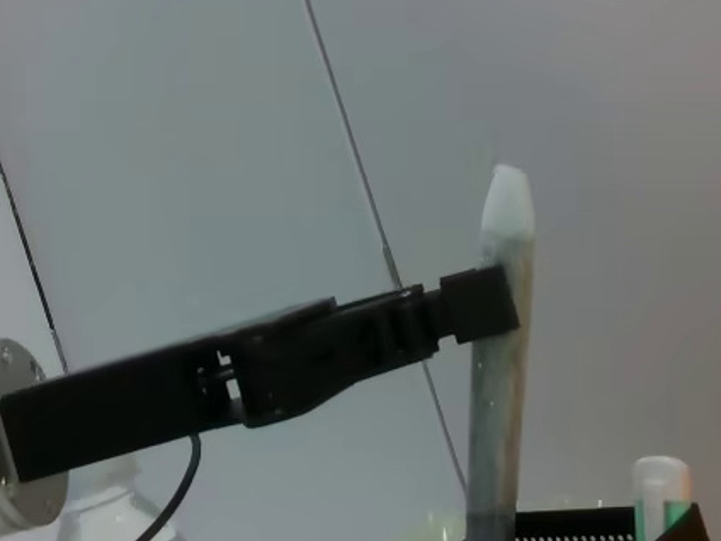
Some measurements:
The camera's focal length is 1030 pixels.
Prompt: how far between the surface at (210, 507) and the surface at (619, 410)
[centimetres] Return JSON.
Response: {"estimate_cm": 38.7}

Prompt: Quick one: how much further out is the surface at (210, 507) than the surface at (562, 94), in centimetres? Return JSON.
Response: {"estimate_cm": 28.5}

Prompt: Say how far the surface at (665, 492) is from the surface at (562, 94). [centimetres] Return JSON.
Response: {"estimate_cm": 28.6}

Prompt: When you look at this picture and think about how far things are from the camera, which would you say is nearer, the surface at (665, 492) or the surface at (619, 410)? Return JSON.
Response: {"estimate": "surface at (665, 492)"}

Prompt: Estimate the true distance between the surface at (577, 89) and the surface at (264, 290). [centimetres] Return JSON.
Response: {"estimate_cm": 28.2}

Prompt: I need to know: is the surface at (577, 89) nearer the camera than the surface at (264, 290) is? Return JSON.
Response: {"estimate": true}

